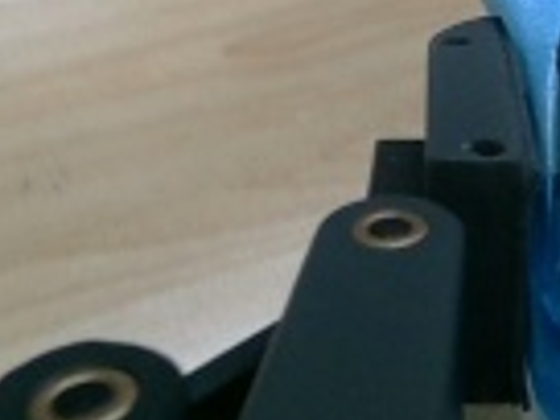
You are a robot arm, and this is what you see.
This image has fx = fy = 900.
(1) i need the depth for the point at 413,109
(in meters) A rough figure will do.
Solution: Approximately 0.33 m
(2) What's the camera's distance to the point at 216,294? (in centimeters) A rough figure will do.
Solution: Approximately 28 cm
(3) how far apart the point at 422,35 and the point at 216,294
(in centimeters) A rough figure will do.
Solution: Approximately 14 cm
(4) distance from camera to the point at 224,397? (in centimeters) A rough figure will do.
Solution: Approximately 7 cm
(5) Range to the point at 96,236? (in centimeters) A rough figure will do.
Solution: Approximately 28 cm
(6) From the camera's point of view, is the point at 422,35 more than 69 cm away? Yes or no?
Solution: No
